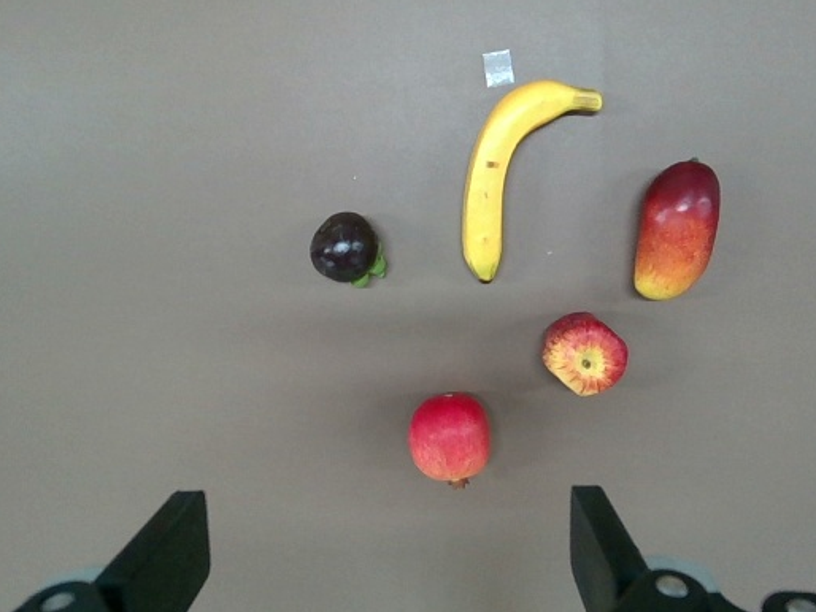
Q: side-to-side offset of the banana at (531,105) from fingertips
A: 9cm to the right
Q: In gripper-forward terms, how far away is the banana at (531,105) from the tips?
A: 37cm
